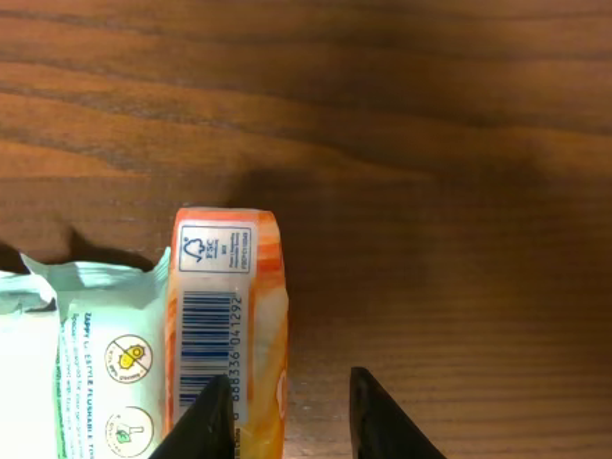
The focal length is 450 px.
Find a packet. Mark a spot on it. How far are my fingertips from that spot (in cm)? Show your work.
Where the fingertips would meet: at (279, 412), depth ~ 9.5 cm
Packet: at (226, 296), depth ~ 10.2 cm
Forward = object depth - fingertip depth = 10.2 - 9.5 = 0.7 cm
Right of the fingertips ~ -1.2 cm
Down from the fingertips ~ -2.4 cm
Straight-line distance = sqrt(forward**2 + right**2 + down**2) = sqrt(0.7**2 + (-1.2)**2 + (-2.4)**2) = 2.8 cm
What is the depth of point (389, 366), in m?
0.151
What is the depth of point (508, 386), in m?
0.151
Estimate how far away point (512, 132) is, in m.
0.164
